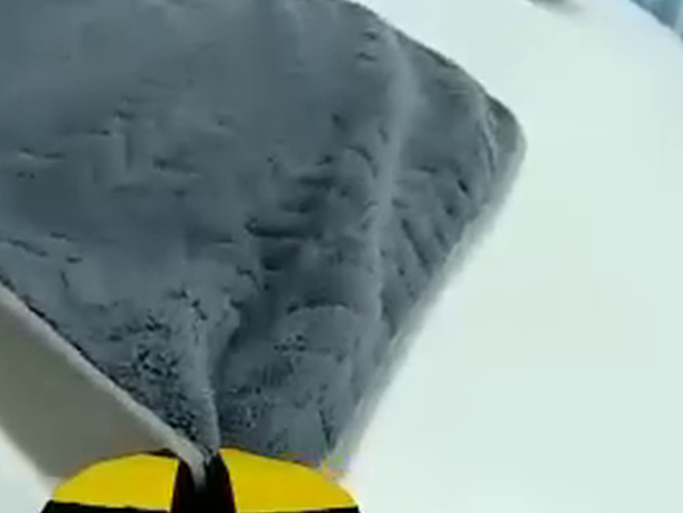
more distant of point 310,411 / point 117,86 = point 117,86
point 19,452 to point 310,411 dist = 8 cm
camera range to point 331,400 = 15 cm
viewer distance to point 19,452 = 13 cm
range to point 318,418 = 15 cm
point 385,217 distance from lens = 21 cm
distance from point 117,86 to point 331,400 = 16 cm
